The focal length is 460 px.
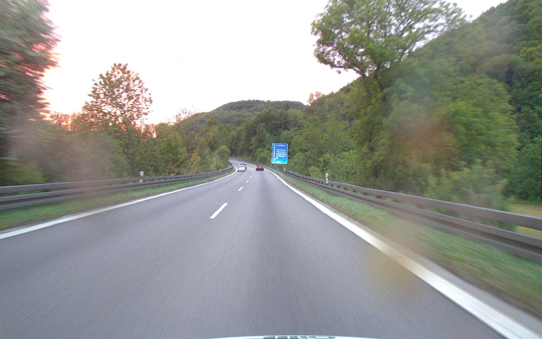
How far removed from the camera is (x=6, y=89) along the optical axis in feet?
54.6

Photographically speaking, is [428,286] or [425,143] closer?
[428,286]

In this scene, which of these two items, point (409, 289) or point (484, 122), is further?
point (484, 122)

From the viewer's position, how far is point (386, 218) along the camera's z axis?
38.5 ft

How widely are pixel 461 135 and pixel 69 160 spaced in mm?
23911

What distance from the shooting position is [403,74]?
32030 millimetres

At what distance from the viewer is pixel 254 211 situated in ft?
52.9

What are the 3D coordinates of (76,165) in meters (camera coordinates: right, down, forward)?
(-10.77, -0.06, 24.64)

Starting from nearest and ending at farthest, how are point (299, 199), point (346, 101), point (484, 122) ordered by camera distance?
point (299, 199), point (484, 122), point (346, 101)

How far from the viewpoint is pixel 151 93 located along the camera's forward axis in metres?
48.0

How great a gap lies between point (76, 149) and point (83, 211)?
10.8 m

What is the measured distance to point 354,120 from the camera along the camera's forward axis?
36.1 m

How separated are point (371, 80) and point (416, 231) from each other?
1206 inches

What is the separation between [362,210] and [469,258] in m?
7.48

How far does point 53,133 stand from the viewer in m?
22.2

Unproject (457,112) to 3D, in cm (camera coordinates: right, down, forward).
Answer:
(1224, -345, 3062)

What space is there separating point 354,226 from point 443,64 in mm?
23835

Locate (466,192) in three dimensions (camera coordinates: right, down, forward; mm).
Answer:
(8890, 1157, 21174)

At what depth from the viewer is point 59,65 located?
1915cm

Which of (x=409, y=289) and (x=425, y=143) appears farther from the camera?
(x=425, y=143)

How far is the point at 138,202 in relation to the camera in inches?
746

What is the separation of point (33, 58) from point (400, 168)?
21892mm

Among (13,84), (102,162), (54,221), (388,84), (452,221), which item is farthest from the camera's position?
(388,84)
